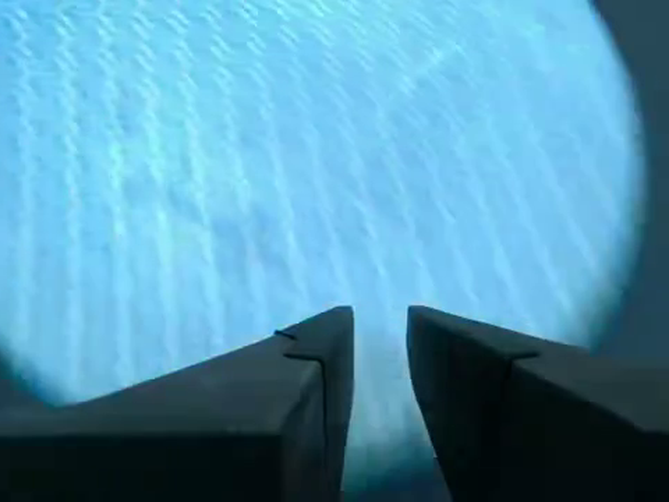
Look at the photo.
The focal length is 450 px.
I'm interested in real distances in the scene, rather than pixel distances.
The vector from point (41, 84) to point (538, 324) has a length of 7 in.
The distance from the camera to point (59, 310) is 5 in.
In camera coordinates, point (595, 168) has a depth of 6 in.
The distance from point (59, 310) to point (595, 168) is 7 in.
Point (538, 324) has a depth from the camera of 5 in.
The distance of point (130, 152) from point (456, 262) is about 4 in.
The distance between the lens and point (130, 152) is 6 in.
